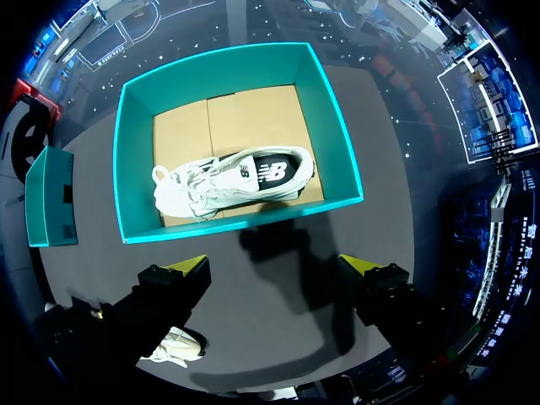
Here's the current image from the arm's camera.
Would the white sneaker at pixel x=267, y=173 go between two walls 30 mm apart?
no
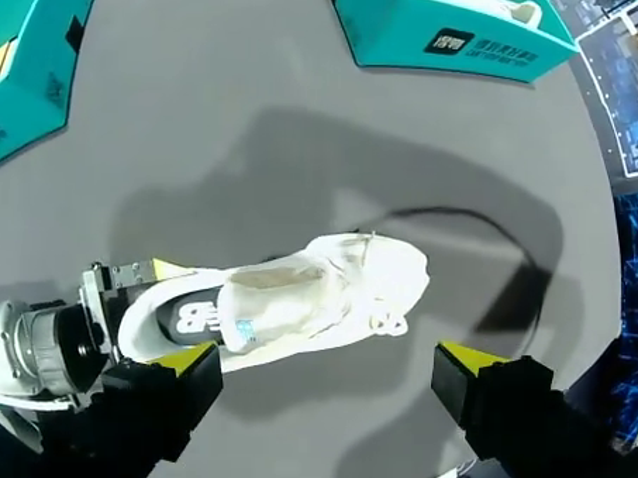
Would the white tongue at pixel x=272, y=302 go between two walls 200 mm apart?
yes
